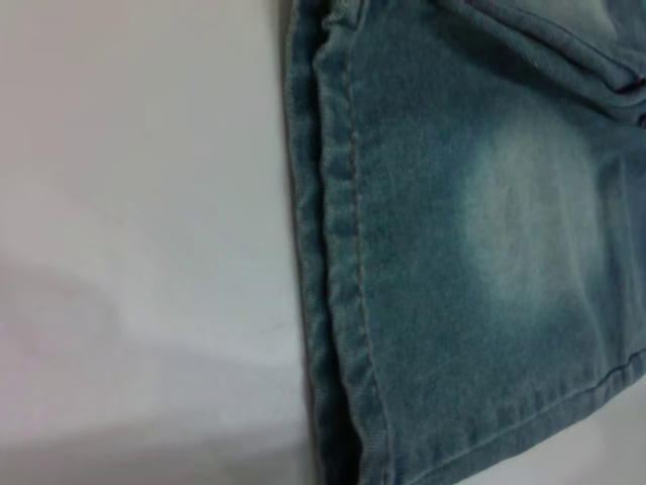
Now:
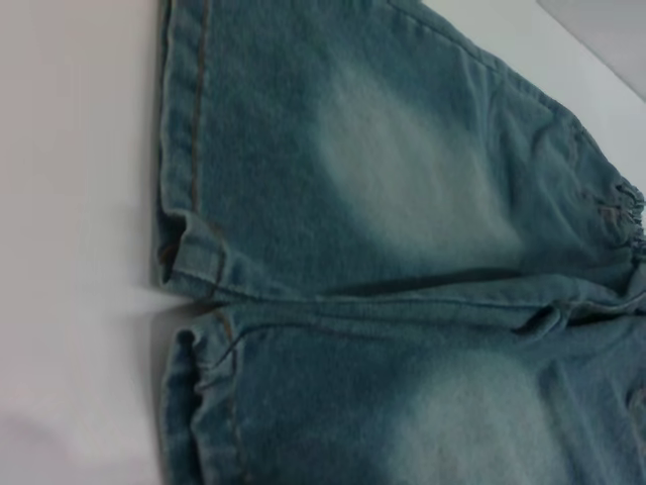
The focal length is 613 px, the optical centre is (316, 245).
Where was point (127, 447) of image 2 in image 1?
[255, 60]
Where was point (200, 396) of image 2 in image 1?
[327, 31]
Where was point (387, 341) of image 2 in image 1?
[483, 71]
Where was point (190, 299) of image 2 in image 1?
out of view
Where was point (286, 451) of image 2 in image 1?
[387, 126]
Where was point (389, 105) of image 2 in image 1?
out of view
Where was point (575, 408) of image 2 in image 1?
[624, 210]
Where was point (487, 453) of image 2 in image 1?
[546, 213]
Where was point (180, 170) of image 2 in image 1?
out of view
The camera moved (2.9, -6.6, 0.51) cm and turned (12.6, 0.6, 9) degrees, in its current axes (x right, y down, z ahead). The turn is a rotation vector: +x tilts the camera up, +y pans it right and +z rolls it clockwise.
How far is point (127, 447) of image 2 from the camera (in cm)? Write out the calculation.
Same point in image 1: (255, 60)
Lens distortion: small
With the camera's turn undone = (255, 60) rotated by (-12.6, -0.6, -9) degrees = (234, 211)
Parallax in y = 211 - 447 = -236 px
Pixels from centre = 211 - 245 = -34 px
Depth = (focal length · move down - pixels from centre · move ahead) / parallax = (613 · (-6.6) - (-34) · 0.51) / (-236) = (-4045.8 - (-17.34)) / (-236) = -4028.46 / (-236) = 17.1 cm
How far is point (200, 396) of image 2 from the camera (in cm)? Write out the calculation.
Same point in image 1: (327, 31)
Lens distortion: small
With the camera's turn undone = (327, 31) rotated by (-12.6, -0.6, -9) degrees = (299, 174)
Parallax in y = 174 - 396 = -222 px
Pixels from centre = 174 - 245 = -71 px
Depth = (focal length · move down - pixels from centre · move ahead) / parallax = (613 · (-6.6) - (-71) · 0.51) / (-222) = (-4045.8 - (-36.21)) / (-222) = -4009.59 / (-222) = 18.1 cm
